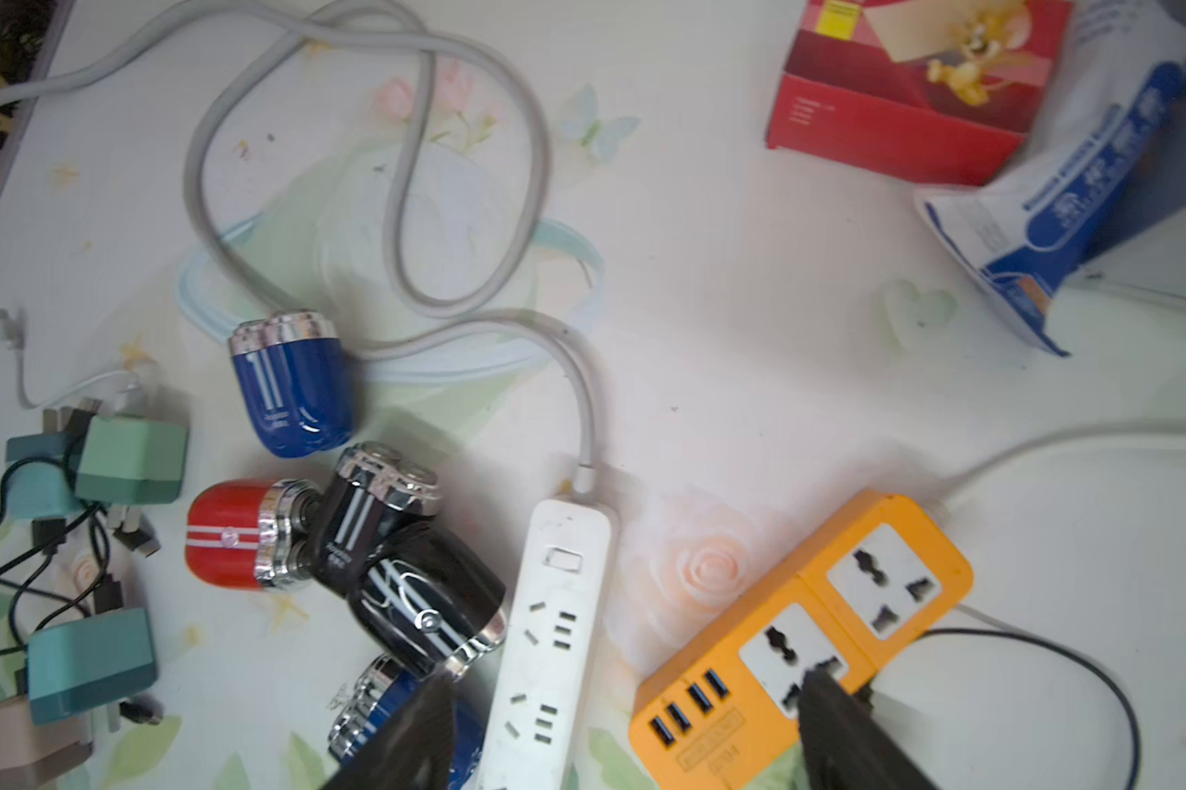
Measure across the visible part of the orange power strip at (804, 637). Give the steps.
Physical size ~ 16.1 cm
Edge pixels: (649, 772), (934, 525)
Size in the image = sqrt((934 - 649)**2 + (772 - 525)**2) = 377 px
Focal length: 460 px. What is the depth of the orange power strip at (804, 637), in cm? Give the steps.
Distance = focal length * physical size / size in the image = 460 * 16.1 / 377 = 19.6 cm
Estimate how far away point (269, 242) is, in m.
0.290
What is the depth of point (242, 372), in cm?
24.1
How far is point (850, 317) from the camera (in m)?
0.237
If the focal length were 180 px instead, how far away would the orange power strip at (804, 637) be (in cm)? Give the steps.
Distance = focal length * physical size / size in the image = 180 * 16.1 / 377 = 7.7 cm
